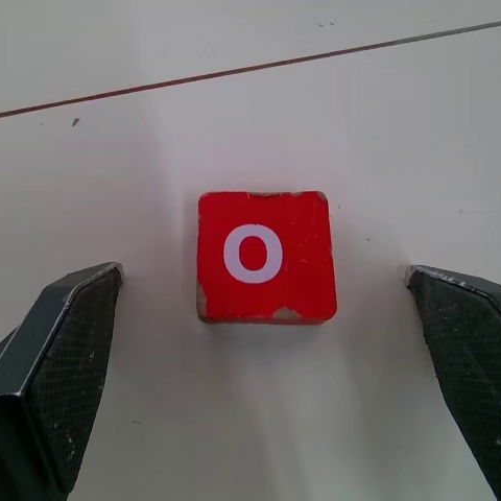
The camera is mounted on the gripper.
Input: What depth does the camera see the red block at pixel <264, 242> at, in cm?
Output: 9.6 centimetres.
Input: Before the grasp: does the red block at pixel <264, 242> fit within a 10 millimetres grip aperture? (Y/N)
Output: N.
